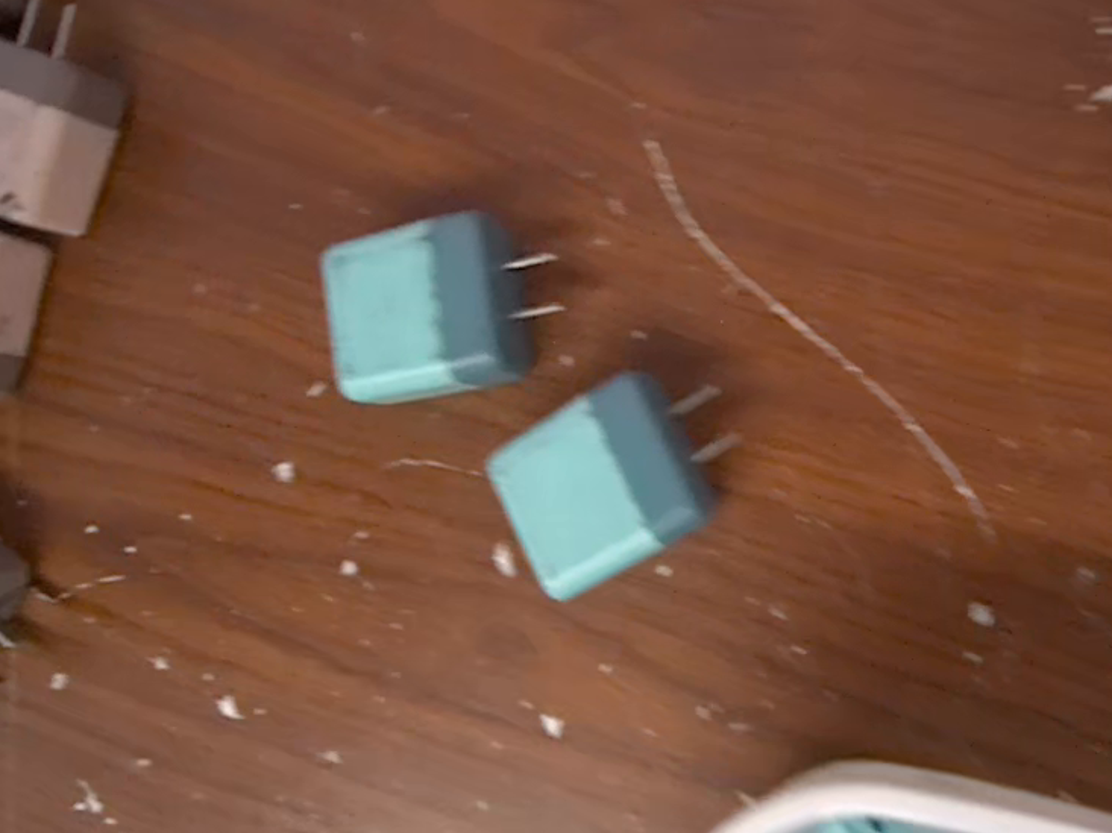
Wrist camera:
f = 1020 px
width of the teal plug near (422, 289) - 2.0 inches
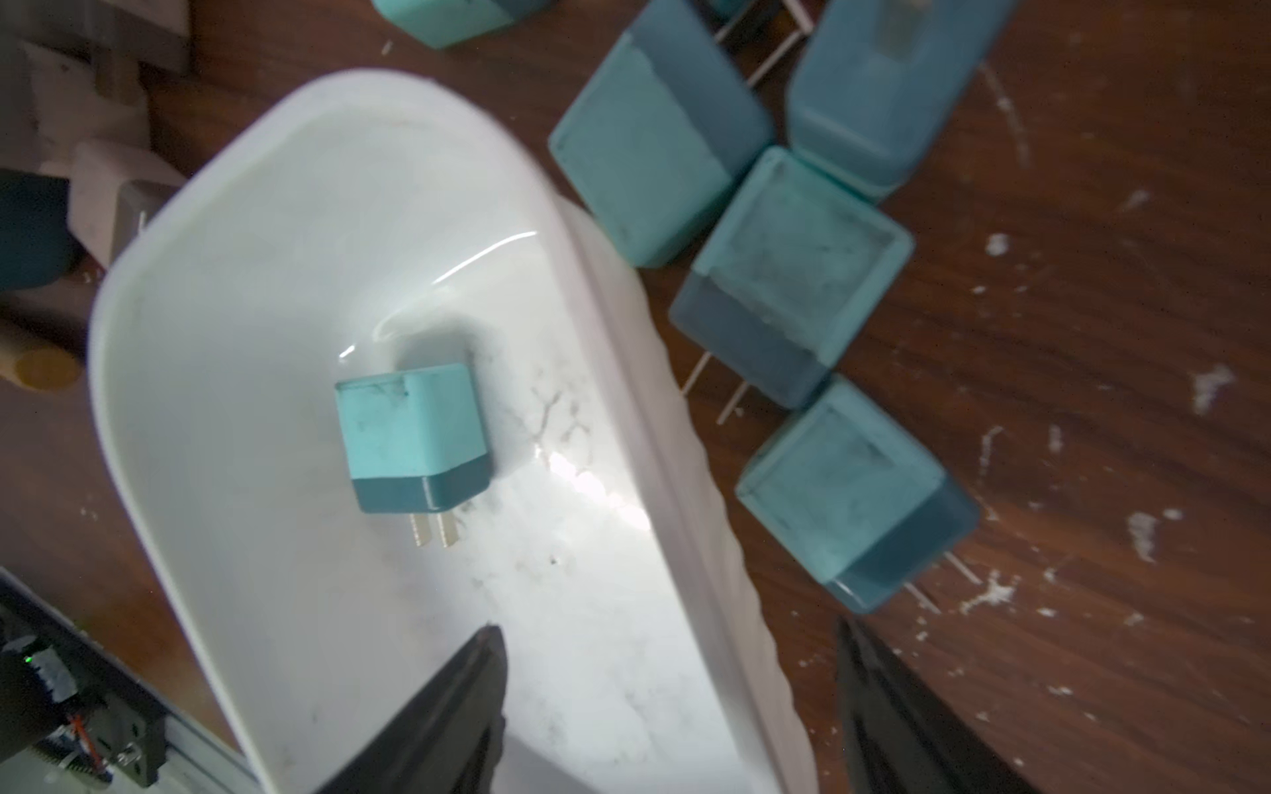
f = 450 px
width of the blue box near (801, 260) - 1.6 inches
